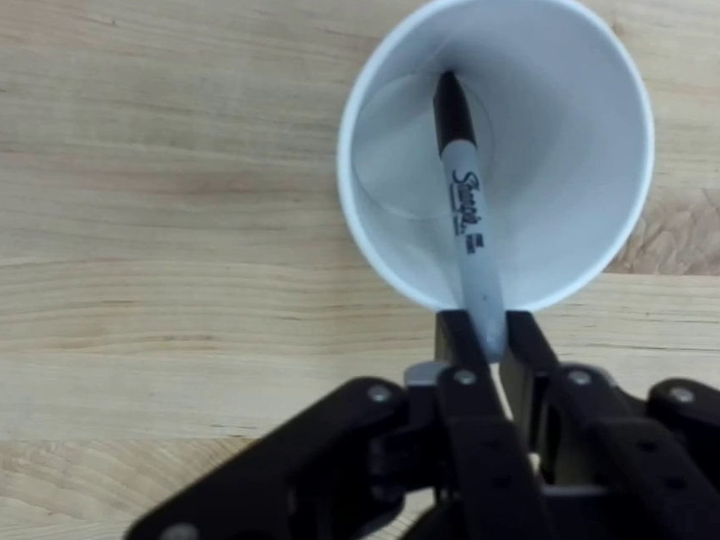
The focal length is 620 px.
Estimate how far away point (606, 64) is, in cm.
16.5
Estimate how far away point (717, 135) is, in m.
0.288
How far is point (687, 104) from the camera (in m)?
0.282
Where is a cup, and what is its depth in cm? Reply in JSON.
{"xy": [574, 121], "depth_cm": 19.4}
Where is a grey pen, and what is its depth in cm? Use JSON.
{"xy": [468, 197], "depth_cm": 18.5}
